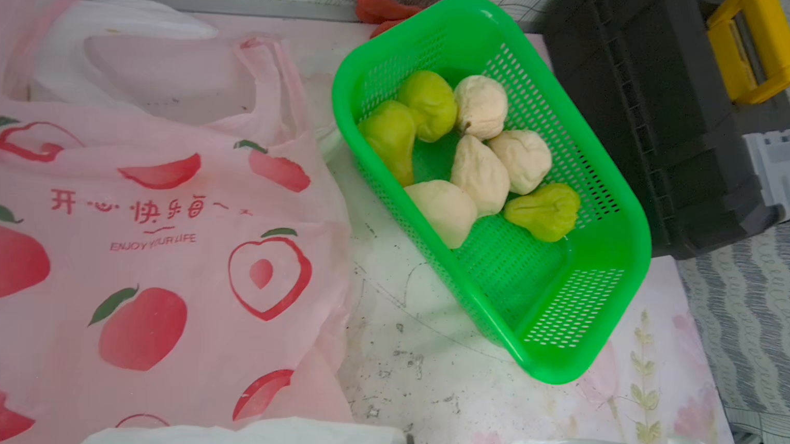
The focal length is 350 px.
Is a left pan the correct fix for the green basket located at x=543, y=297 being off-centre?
no
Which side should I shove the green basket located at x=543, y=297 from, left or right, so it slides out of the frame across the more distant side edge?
right
